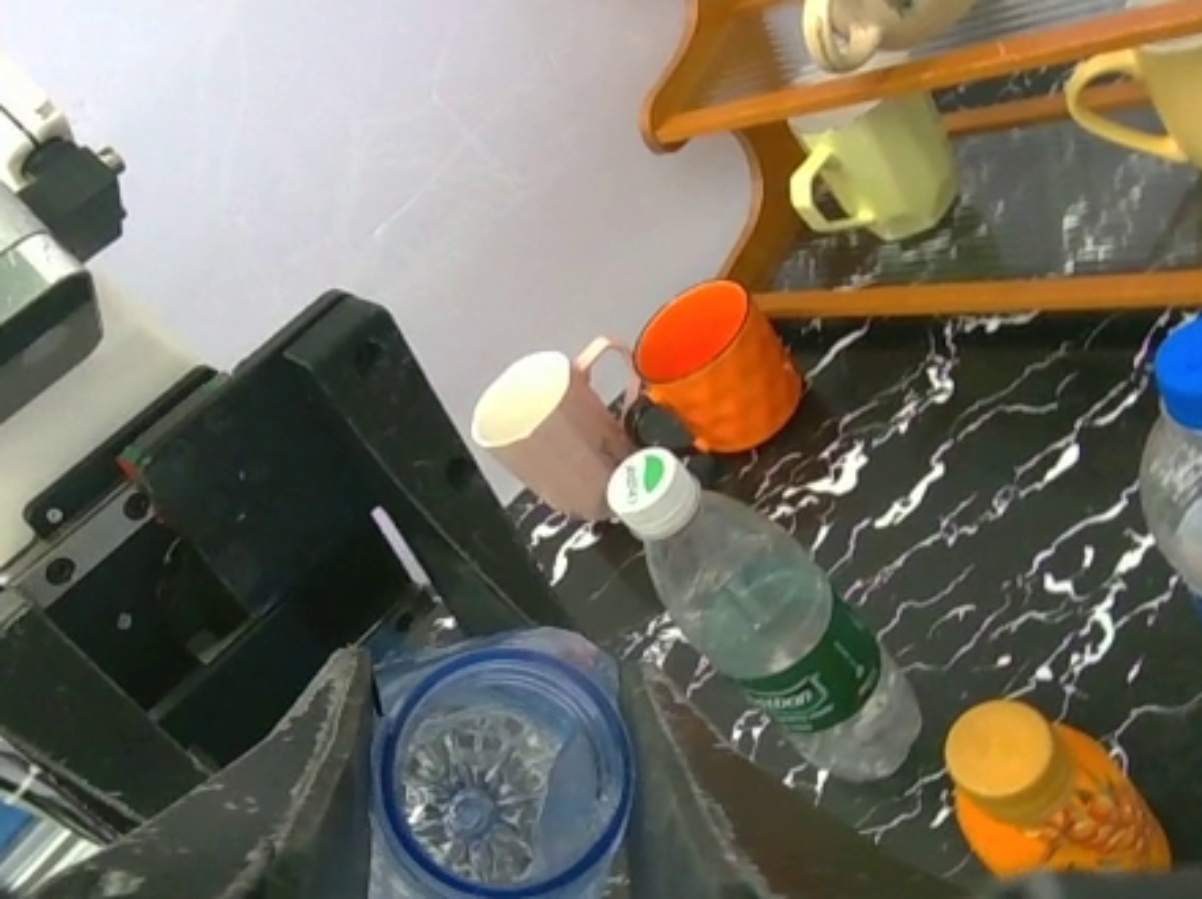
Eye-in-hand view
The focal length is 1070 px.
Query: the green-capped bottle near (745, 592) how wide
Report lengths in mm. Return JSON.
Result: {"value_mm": 62}
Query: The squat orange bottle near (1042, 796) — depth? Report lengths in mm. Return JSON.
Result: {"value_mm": 374}
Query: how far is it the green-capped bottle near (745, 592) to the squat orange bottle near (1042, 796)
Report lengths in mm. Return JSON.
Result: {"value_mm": 133}
